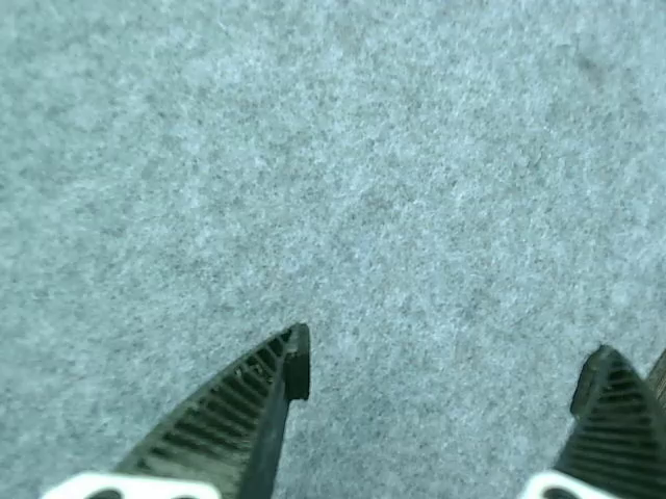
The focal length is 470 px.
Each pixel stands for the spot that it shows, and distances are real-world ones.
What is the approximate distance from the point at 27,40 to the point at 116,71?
1.14 inches

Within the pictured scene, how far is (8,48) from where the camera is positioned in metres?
0.149

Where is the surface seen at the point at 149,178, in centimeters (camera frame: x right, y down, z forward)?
(-6.5, -2.3, 15.4)

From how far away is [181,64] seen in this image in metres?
0.161

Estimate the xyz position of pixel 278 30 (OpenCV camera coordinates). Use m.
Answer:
(-0.025, -0.080, 0.172)

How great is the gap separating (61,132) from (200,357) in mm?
83

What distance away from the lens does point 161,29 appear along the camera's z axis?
162mm

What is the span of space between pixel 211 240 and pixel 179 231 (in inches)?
0.42

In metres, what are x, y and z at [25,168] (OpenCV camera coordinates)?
(-0.099, -0.025, 0.145)

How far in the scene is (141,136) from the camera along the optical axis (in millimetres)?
155

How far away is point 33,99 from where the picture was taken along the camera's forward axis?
14.8cm

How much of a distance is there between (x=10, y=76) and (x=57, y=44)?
0.70 inches

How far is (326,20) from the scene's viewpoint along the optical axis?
0.580 ft

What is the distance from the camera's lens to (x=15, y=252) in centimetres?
14.2

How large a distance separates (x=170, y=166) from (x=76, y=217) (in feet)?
0.106

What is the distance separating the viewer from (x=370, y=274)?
168 millimetres

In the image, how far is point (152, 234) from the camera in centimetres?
15.2
